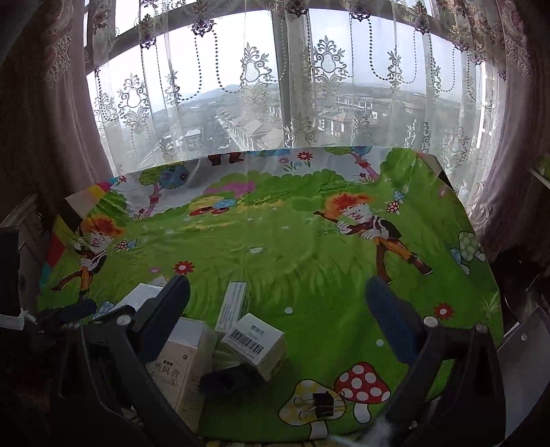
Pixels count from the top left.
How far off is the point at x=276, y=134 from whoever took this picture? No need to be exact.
63 cm.
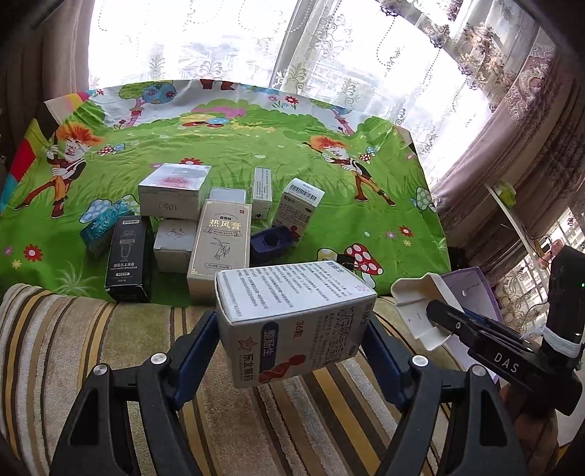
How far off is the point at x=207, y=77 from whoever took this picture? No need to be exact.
48 cm.
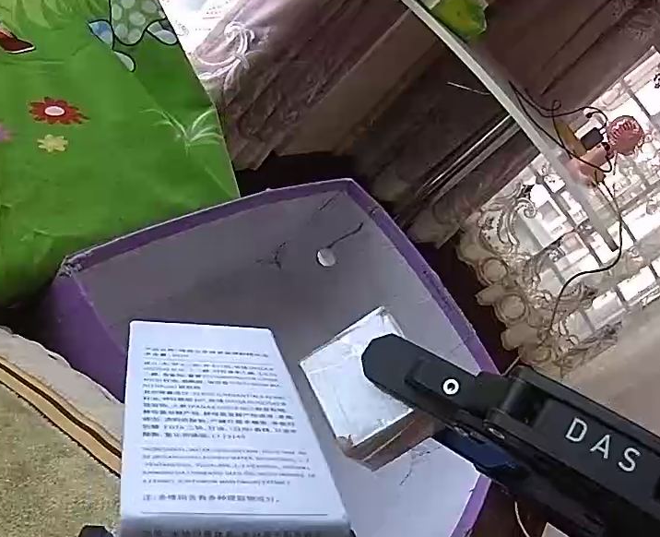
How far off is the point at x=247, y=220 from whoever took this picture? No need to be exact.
39 cm.
